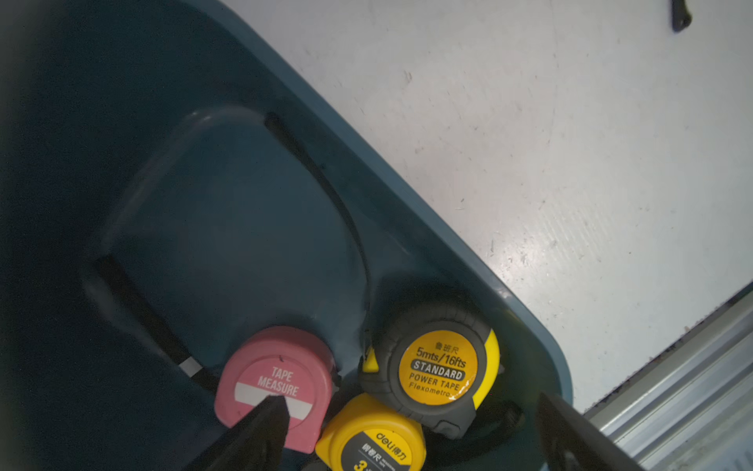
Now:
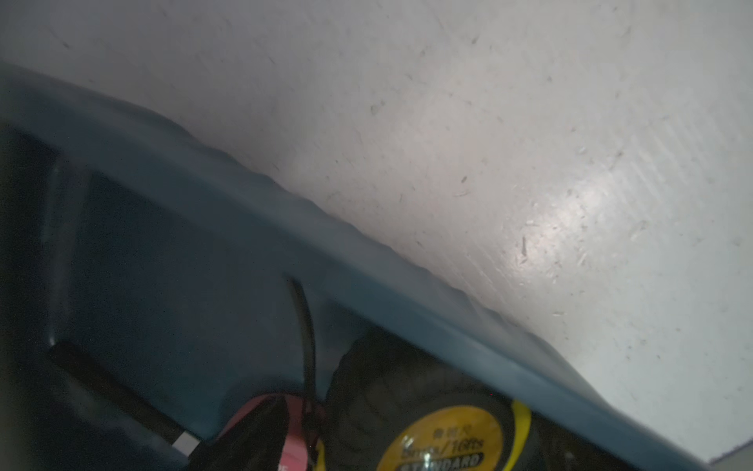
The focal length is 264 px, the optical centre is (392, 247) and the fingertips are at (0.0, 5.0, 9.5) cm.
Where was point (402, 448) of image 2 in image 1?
[417, 348]
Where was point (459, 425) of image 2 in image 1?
[451, 344]
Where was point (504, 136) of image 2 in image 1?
[486, 180]
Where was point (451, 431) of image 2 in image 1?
[446, 347]
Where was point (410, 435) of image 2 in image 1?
[423, 340]
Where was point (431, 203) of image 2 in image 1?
[442, 211]
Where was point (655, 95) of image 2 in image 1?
[561, 175]
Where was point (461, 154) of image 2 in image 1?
[462, 185]
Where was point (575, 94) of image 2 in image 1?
[523, 166]
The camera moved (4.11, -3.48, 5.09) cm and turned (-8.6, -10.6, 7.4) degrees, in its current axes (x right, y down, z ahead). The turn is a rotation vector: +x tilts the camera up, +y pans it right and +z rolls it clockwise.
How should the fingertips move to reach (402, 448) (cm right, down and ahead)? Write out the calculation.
Match in image 1: (417, 348)
Lens distortion: small
Without the rotation = (417, 348) rotated by (8.6, 10.6, -7.4) degrees = (476, 301)
Parallax in y = 301 - 448 = -147 px
Pixels from centre = 301 - 247 = 54 px
Depth = (focal length × move down - pixels from centre × move ahead) / parallax = (264 × (-3.48) - 54 × 5.09) / (-147) = (-918.72 - 274.86) / (-147) = -1193.58 / (-147) = 8.1 cm
Right of the camera ≈ 0.3 cm
Down from the camera ≈ 5.8 cm
From the fingertips = (right, down, depth) - fingertips = (0.3, 5.8, 8.1) - (0.0, 5.0, 9.5) = (0.3, 0.8, -1.4) cm
Between the fingers? yes
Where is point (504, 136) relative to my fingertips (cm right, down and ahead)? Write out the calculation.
Match in image 1: (486, 180)
Lens distortion: small
Without the rotation = (486, 180) rotated by (8.6, 10.6, -7.4) degrees = (539, 110)
Parallax in x = 539 - 504 = 35 px
Pixels from centre = 539 - 392 = 147 px
Depth = (focal length × move right - pixels from centre × move ahead) / parallax = (264 × 4.11 - 147 × 5.09) / 35 = (1085.04 - 748.23) / 35 = 336.81 / 35 = 9.6 cm
Right of the camera ≈ 4.1 cm
Down from the camera ≈ -3.8 cm
From the fingertips = (right, down, depth) - fingertips = (4.1, -3.8, 9.6) - (0.0, 5.0, 9.5) = (4.1, -8.8, 0.1) cm
Between the fingers? no
